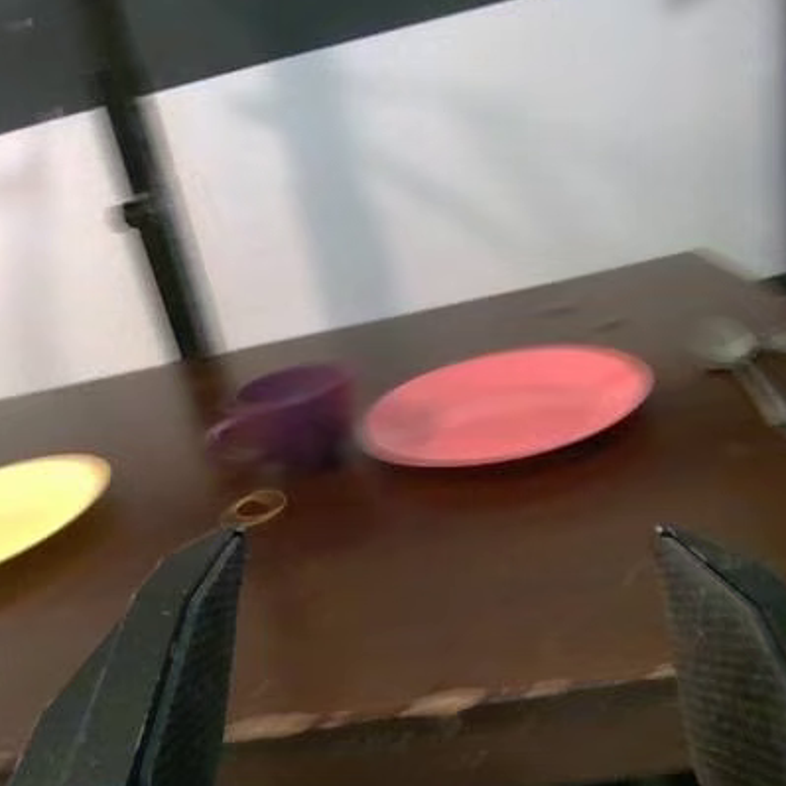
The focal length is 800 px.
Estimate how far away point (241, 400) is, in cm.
56.3
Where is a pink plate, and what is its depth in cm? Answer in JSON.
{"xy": [513, 404], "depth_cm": 56.5}
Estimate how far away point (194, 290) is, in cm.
105.4
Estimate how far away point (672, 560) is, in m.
0.104
